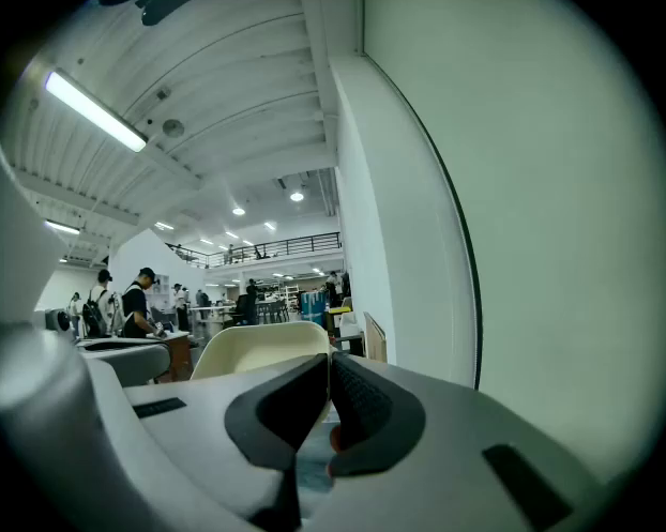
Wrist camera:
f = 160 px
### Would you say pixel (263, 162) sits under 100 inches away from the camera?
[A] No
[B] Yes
B

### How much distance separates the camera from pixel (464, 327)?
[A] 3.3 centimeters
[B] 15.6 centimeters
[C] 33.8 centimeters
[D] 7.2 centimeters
C

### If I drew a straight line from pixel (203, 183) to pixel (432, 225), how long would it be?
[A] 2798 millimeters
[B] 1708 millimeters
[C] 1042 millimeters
A

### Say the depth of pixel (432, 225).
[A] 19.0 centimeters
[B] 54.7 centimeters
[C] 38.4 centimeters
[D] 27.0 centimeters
C

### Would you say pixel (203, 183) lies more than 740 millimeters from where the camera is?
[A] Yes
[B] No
A

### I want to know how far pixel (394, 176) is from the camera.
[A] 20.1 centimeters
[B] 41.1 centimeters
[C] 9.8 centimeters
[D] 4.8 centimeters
B

